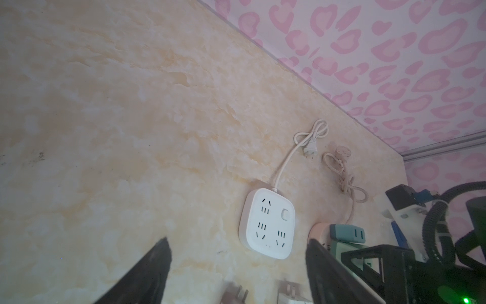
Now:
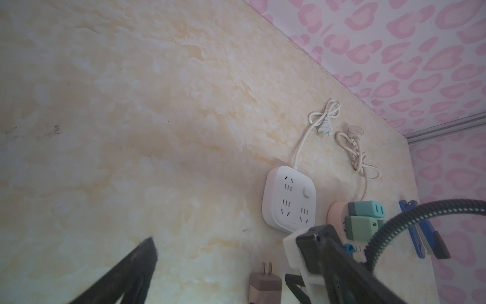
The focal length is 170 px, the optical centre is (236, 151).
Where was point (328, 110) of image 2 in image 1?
[314, 130]
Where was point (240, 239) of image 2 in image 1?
[214, 261]
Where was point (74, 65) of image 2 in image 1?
[63, 96]
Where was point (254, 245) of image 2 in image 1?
[228, 267]
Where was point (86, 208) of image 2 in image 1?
[62, 230]
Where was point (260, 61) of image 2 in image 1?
[246, 84]
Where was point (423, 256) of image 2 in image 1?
hidden
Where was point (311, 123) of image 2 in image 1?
[296, 143]
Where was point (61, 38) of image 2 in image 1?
[54, 72]
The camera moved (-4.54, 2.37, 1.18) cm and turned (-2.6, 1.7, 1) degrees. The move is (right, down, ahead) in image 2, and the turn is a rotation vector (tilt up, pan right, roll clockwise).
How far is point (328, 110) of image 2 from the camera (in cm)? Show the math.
In image 1: (314, 130)
Lens distortion: small
Corrected for the turn = (314, 130) rotated by (2.6, -1.7, -1) degrees = (308, 121)
Parallax in x = 308 - 328 = -20 px
Pixels from centre = 308 - 236 = 72 px
Depth = (focal length * move right - pixels from centre * move ahead) / parallax = (170 * (-4.54) - 72 * 1.18) / (-20) = (-771.8 - 84.96) / (-20) = -856.76 / (-20) = 42.8 cm
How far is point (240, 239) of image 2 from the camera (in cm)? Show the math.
In image 1: (214, 261)
Lens distortion: small, but non-square pixels can throw off triangulation
Estimated depth: about 25.8 cm
